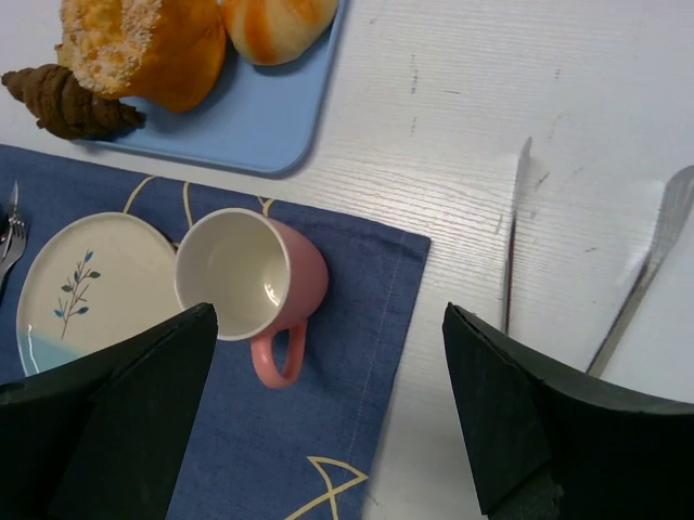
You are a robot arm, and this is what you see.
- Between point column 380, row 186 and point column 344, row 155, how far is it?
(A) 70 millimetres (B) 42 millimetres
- (B)
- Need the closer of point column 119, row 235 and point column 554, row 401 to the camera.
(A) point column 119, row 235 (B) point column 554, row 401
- (B)
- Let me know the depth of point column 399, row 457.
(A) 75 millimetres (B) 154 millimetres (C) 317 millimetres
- (C)
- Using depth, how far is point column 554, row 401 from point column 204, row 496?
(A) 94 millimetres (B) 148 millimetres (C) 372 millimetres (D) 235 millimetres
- (C)
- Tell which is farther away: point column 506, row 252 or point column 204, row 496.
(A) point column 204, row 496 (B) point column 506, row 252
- (A)
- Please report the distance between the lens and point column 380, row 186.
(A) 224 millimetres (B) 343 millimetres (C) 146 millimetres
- (B)
